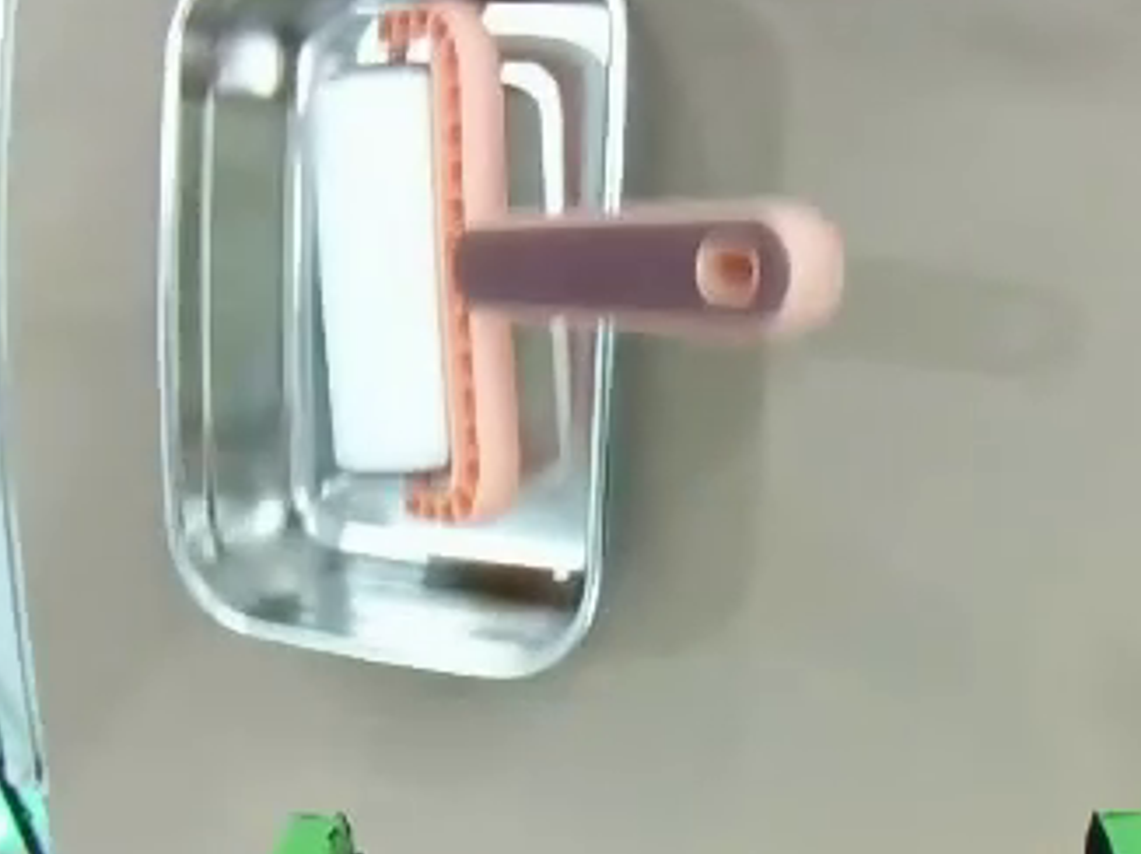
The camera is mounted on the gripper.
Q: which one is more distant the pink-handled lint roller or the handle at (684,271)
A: The pink-handled lint roller.
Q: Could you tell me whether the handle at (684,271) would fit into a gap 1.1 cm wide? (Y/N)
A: N.
